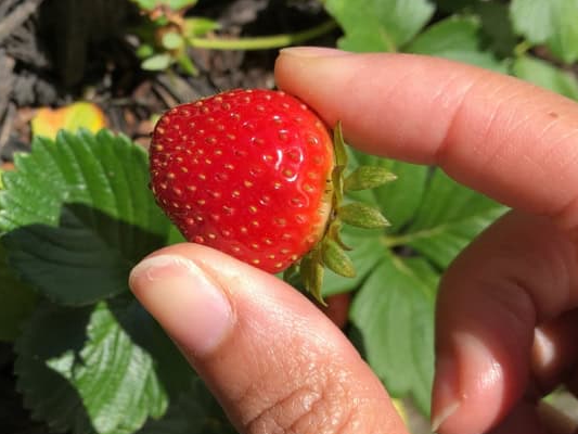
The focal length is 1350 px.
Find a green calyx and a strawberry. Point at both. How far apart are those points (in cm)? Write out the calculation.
Green calyx: pixel (342, 217), depth ≈ 20.6 cm
Strawberry: pixel (258, 182), depth ≈ 20.5 cm
Gap in the image plane ≈ 1.4 cm
Depth gap = 20.6 − 20.5 = 0.1 cm
Total distance = √(gap in the image plane² + depth gap²) = √(1.4² + 0.1²) = 1.4 cm
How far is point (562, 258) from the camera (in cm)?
26.3
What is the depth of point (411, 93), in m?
0.241
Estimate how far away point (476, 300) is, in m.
0.262
